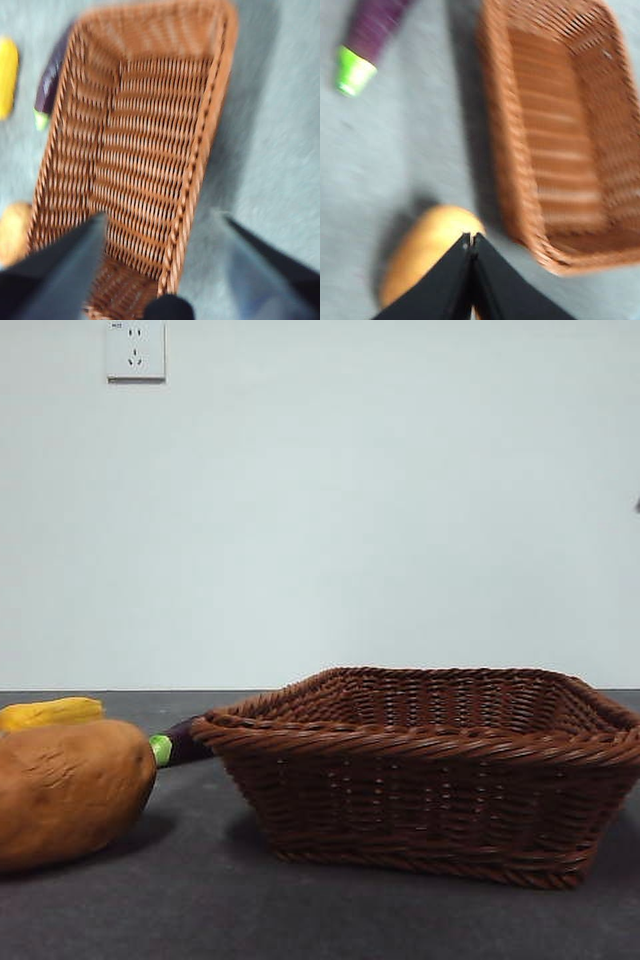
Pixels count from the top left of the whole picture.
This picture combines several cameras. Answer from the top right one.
Query: how much to move the arm left or right and up or down so it lines up with the potato located at (424, 249)
(Unit: inches)
Result: 1.2 inches to the left; 2.7 inches down
Query: Estimate how much forward motion is left before the fingertips draw level with the potato located at (424, 249). (Unit: inches)
Result: approx. 4.3 inches
